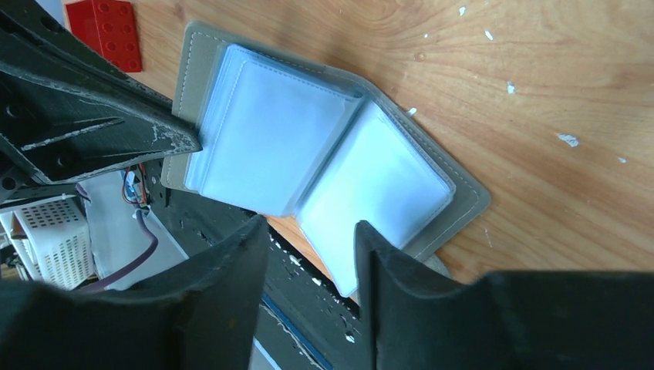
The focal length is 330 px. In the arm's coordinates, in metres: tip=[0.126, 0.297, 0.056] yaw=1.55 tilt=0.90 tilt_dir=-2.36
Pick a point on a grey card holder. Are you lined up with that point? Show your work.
Grey card holder: pixel (359, 166)
Where the gripper would land if lowered vertically: (348, 206)
Offset right in the picture: about 0.006 m
Offset up in the picture: about 0.022 m
Picture right, in the arm's axes = (cos(yaw), sin(yaw)) = (cos(1.55), sin(1.55)) = (0.021, 1.000)
Picture up, in the arm's axes = (-sin(yaw), cos(yaw)) = (-1.000, 0.021)
Move = offset right * picture right + offset up * picture up = 0.006 * (0.021, 1.000) + 0.022 * (-1.000, 0.021) = (-0.022, 0.006) m
New position = tip + move = (0.126, 0.297) + (-0.022, 0.006) = (0.104, 0.303) m
Length of the move = sqrt((-0.022)^2 + 0.006^2) = 0.023 m
Lined up (within 0.02 m)? 0.023 >= 0.02, so no
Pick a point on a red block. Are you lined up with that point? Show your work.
Red block: pixel (101, 18)
Where the gripper would land if lowered vertically: (348, 206)
Offset right in the picture: about -0.274 m
Offset up in the picture: about 0.118 m
Picture right, in the arm's axes = (cos(yaw), sin(yaw)) = (cos(1.55), sin(1.55)) = (0.021, 1.000)
Picture up, in the arm's axes = (-sin(yaw), cos(yaw)) = (-1.000, 0.021)
Move = offset right * picture right + offset up * picture up = -0.274 * (0.021, 1.000) + 0.118 * (-1.000, 0.021) = (-0.124, -0.272) m
New position = tip + move = (0.126, 0.297) + (-0.124, -0.272) = (0.002, 0.025) m
Length of the move = sqrt((-0.124)^2 + (-0.272)^2) = 0.299 m
Lined up (within 0.02 m)? 0.299 >= 0.02, so no
